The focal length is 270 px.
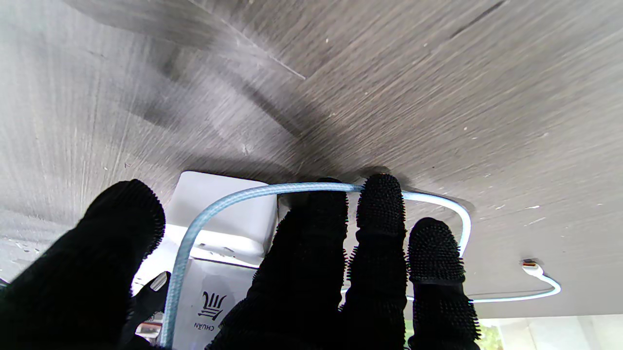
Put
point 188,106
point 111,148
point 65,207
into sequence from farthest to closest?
point 65,207
point 111,148
point 188,106

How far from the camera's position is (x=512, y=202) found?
0.127m

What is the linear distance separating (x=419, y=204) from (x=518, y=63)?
0.081m

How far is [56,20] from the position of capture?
7.1cm

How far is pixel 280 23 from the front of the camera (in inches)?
2.66

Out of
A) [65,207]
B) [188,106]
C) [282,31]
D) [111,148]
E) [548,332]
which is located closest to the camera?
[282,31]

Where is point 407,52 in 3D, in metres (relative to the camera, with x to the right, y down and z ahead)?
(0.027, -0.035, 0.070)

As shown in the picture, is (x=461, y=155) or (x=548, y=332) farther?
(x=548, y=332)

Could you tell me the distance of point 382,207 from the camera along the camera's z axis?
0.315 ft

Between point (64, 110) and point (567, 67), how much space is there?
167mm

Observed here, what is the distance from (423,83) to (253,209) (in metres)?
0.083

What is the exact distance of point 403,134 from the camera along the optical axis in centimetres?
9.6

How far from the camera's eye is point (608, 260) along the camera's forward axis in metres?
0.176

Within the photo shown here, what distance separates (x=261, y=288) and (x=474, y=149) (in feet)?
0.299

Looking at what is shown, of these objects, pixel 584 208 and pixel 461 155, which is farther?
pixel 584 208

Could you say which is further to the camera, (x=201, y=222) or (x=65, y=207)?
(x=65, y=207)

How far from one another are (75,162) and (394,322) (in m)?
0.169

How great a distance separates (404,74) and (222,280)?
119mm

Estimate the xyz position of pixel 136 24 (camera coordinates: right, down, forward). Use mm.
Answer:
(-45, -43, 70)

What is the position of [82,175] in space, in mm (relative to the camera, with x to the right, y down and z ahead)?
(-128, -6, 152)

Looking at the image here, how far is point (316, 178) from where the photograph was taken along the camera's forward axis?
127 mm

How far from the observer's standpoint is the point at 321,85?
8.2 centimetres

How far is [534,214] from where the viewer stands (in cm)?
13.4
